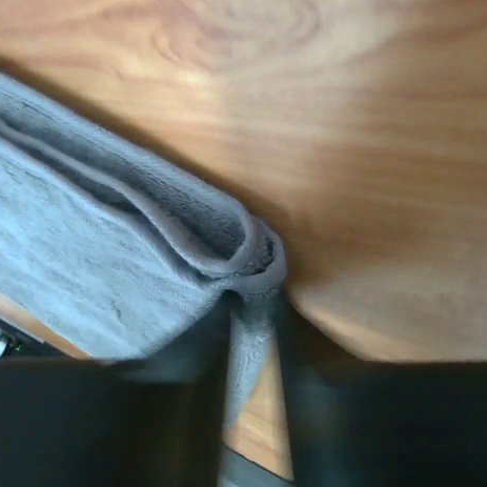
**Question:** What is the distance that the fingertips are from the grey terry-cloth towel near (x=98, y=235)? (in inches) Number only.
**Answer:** 2.5

